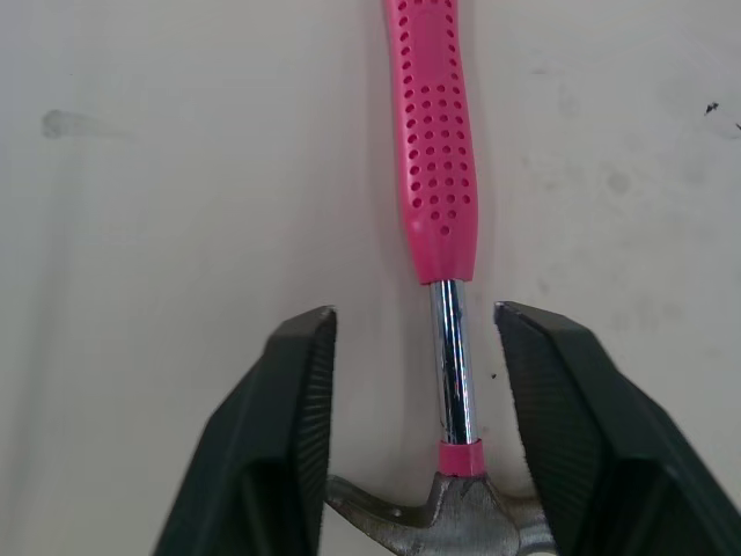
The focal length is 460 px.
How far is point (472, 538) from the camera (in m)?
0.108
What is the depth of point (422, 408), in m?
0.124
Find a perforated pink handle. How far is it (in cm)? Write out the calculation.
Pixel: (433, 126)
Endpoints: (397, 142), (470, 137)
Span in pixels = √((470 - 397)² + (142 - 137)²) = 73 px
True span ≈ 2.1 cm
Depth = focal length · true span / span in pixels = 460 · 2.1 / 73 = 13.2 cm
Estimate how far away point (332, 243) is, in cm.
13.5
